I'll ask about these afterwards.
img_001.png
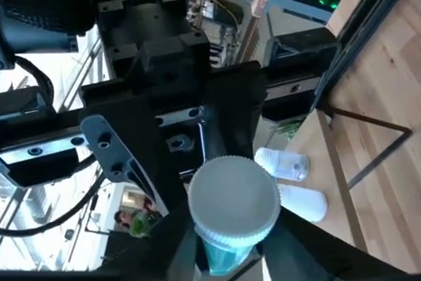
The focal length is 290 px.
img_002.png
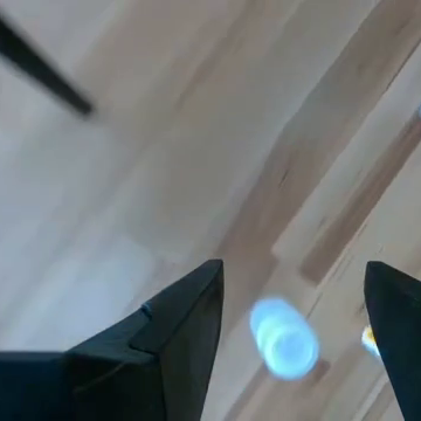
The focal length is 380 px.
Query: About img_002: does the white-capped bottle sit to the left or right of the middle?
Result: Right
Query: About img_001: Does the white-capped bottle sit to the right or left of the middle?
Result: Right
